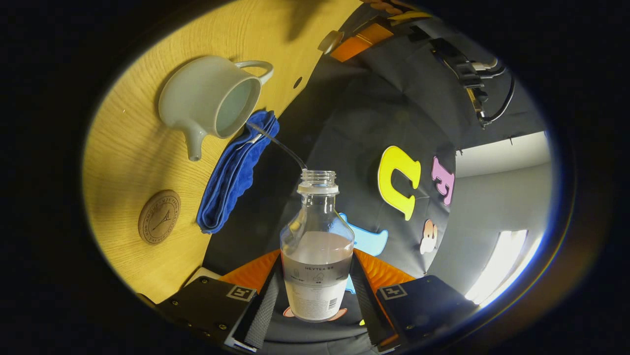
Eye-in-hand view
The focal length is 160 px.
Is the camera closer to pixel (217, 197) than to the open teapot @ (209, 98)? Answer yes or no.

no

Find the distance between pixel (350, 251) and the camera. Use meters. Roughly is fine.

0.11 m

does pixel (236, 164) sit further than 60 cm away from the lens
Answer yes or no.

no

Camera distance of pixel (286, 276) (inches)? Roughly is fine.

4 in

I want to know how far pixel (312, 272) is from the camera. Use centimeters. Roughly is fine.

10 cm

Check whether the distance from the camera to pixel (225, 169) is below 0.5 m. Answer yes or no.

yes

